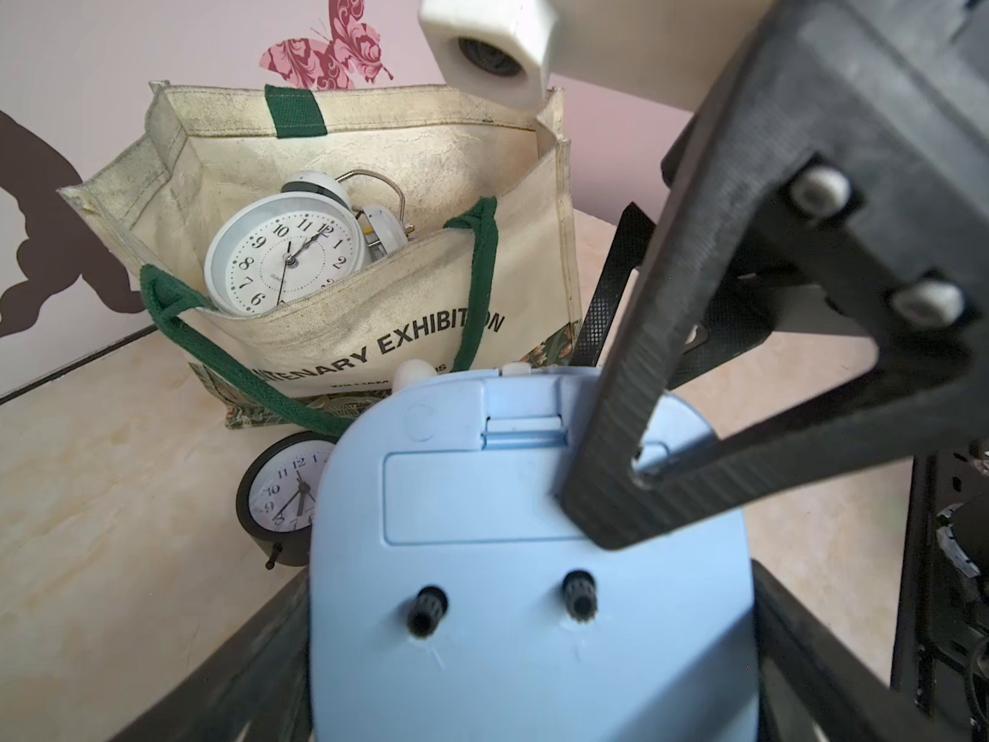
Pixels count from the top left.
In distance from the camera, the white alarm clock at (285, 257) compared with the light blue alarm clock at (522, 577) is farther.
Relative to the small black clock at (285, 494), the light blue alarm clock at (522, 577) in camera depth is closer.
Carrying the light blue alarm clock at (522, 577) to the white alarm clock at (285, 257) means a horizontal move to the left in the frame.
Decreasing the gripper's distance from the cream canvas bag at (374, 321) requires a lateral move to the left.
